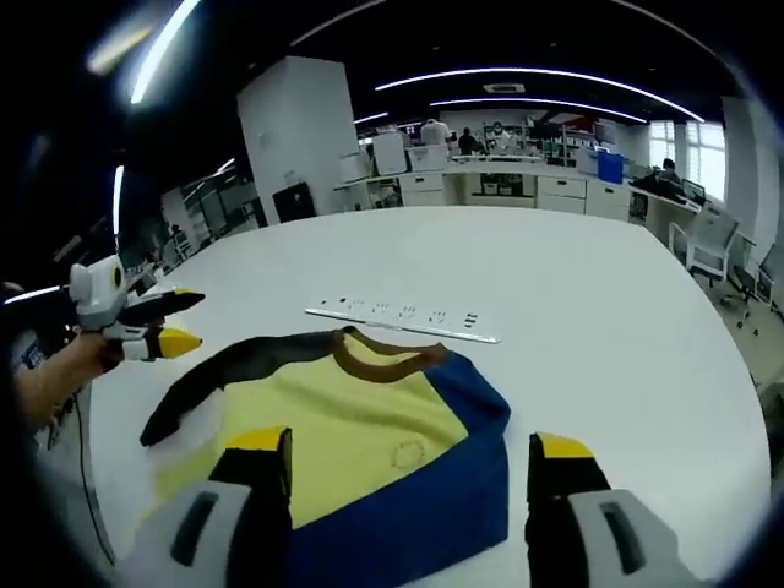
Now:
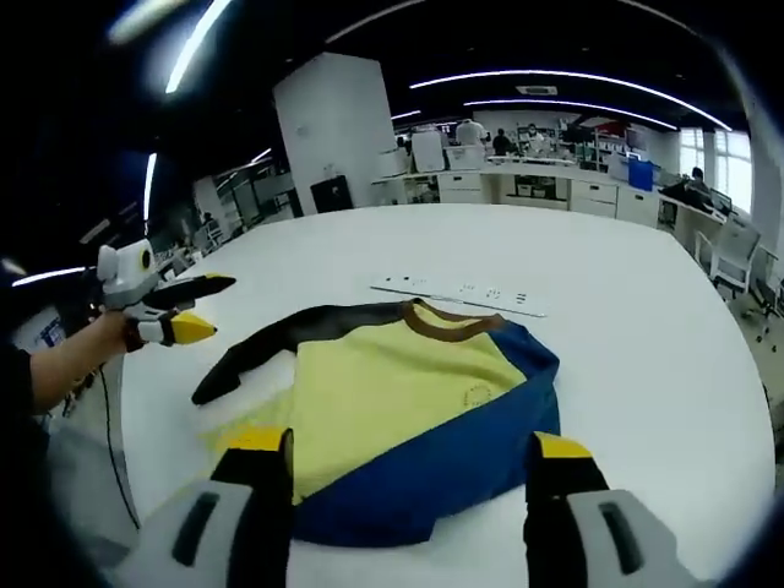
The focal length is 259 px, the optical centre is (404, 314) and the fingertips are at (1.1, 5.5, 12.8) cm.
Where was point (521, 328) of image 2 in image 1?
[466, 362]
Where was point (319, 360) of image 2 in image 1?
[243, 406]
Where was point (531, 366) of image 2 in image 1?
[474, 416]
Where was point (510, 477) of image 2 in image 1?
[451, 553]
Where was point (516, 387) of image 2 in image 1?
[456, 445]
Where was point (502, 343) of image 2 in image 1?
[441, 384]
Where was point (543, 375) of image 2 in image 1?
[489, 428]
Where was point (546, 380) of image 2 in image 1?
[494, 434]
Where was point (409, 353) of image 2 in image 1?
[333, 398]
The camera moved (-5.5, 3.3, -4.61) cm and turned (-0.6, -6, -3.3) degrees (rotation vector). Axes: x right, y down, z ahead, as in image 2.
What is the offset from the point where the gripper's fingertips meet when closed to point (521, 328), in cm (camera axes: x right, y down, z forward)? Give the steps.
Match in image 1: (466, 362)
Lens distortion: small
With the camera's turn undone = (466, 362) rotated by (0.6, 6, 3.3) degrees = (492, 365)
Parallax in y = 365 - 328 = 37 px
Pixels from centre = 365 - 314 = 51 px
Depth = (focal length * move down - pixels from centre * move ahead) / parallax = (259 * 3.3 - 51 * (-4.61)) / 37 = (854.7 - (-235.11)) / 37 = 1089.81 / 37 = 29.5 cm
Right of the camera: about 14.3 cm
Down from the camera: about 1.7 cm
From the fingertips = (right, down, depth) - fingertips = (14.3, 1.7, 29.5) - (1.1, 5.5, 12.8) = (13.2, -3.8, 16.7) cm
Between the fingers? no
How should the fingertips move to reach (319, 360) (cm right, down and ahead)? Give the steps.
Match in image 1: (243, 406)
Lens distortion: too large to triangulate
Depth by eye: about 29.9 cm
Right of the camera: about -10.4 cm
Down from the camera: about 5.6 cm
From the fingertips = (right, down, depth) - fingertips = (-10.4, 5.6, 29.9) - (1.1, 5.5, 12.8) = (-11.5, 0.1, 17.1) cm
Between the fingers? no
